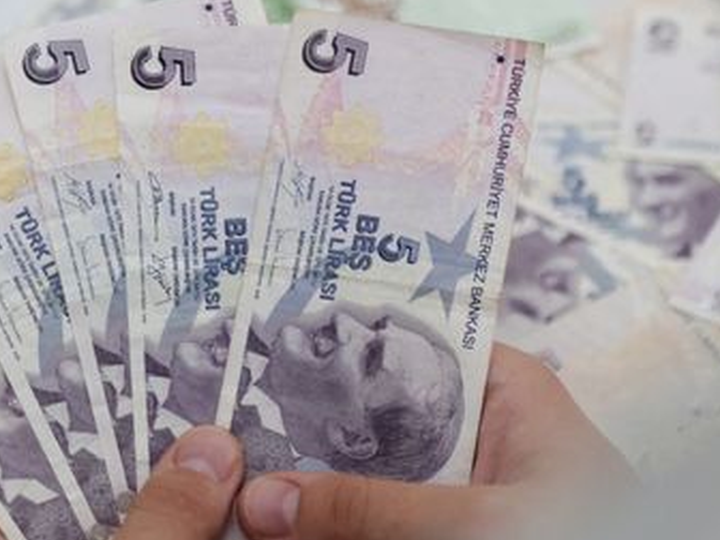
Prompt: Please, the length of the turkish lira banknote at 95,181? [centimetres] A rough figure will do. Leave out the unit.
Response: 12

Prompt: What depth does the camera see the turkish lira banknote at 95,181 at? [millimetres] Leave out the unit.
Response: 647

